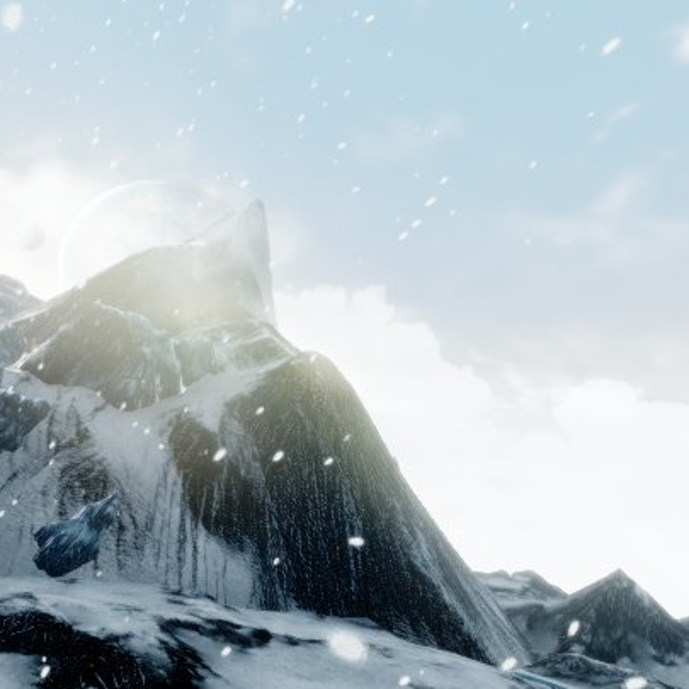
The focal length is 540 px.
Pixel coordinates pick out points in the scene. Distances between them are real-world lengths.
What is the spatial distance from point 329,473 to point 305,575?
161 inches

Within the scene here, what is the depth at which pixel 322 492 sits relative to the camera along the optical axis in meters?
19.1

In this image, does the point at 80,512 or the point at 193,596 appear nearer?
the point at 193,596

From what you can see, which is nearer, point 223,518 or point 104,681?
point 104,681

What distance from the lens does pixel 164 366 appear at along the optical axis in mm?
22089

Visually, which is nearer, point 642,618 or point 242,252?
point 642,618

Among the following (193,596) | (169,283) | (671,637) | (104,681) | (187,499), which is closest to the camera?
(104,681)

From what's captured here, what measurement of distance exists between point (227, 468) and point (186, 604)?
23.7 feet

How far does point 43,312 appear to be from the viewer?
3617 centimetres

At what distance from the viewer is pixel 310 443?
2052 centimetres

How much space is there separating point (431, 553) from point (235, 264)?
96.2 feet

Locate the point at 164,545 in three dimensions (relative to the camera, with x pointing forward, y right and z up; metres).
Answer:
(14.02, -4.84, -5.31)

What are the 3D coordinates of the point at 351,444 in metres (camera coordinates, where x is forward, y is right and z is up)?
(21.91, 0.10, -3.97)

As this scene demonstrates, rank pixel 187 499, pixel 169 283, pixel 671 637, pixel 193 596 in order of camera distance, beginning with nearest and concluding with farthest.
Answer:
pixel 193 596 → pixel 187 499 → pixel 671 637 → pixel 169 283

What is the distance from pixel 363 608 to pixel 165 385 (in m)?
11.2

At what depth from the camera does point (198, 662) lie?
7475 mm

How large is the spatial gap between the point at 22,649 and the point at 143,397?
15169mm

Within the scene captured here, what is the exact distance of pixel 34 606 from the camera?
278 inches

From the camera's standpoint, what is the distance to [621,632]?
82.2 feet

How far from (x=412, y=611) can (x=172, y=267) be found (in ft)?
111

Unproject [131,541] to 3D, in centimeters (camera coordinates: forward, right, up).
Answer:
(1357, -555, -510)

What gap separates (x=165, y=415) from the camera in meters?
19.7

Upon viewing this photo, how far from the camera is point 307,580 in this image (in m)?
16.5
